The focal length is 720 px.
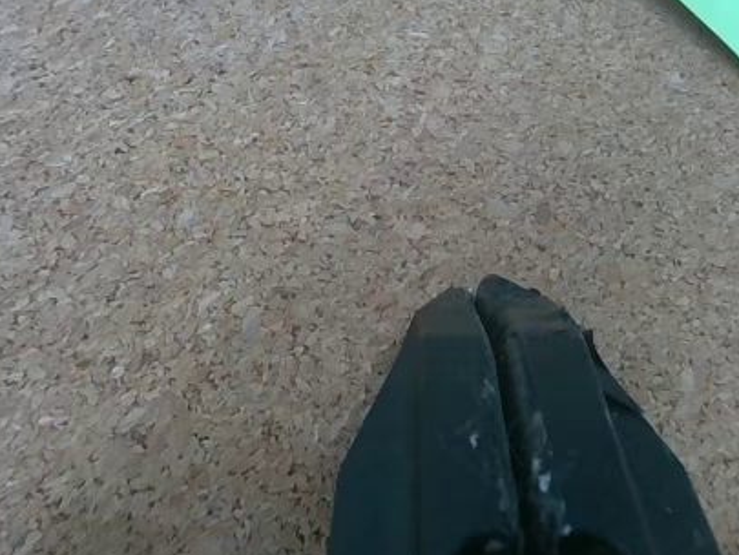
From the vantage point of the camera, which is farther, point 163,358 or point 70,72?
point 70,72

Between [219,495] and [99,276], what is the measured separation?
0.038 meters

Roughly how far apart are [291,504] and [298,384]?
0.053 ft

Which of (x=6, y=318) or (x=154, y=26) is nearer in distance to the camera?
(x=6, y=318)

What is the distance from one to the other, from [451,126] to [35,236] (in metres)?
0.069

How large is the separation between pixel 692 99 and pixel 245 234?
0.283ft

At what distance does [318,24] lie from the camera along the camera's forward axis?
13.8 centimetres

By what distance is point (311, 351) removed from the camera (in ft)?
0.342

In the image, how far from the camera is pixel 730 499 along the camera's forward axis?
0.094m

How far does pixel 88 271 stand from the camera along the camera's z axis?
110 mm

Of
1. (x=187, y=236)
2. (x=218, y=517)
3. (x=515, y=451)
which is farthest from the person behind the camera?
(x=187, y=236)

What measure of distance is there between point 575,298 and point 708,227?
0.093 feet

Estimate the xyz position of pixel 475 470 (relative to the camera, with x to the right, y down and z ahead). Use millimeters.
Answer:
(9, 16, 61)

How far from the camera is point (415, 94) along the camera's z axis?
0.425 feet

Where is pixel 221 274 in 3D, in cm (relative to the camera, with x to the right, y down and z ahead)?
(-2.2, 0.0, 11.0)

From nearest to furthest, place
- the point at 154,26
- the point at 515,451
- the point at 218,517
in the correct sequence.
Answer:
the point at 515,451, the point at 218,517, the point at 154,26

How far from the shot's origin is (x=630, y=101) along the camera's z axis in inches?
5.13

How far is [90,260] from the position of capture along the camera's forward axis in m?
0.111

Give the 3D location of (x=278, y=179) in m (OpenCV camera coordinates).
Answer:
(-0.015, -0.016, 0.119)

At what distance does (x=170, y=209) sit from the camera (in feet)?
0.380

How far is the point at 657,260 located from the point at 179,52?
92 mm

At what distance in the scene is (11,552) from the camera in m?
0.091
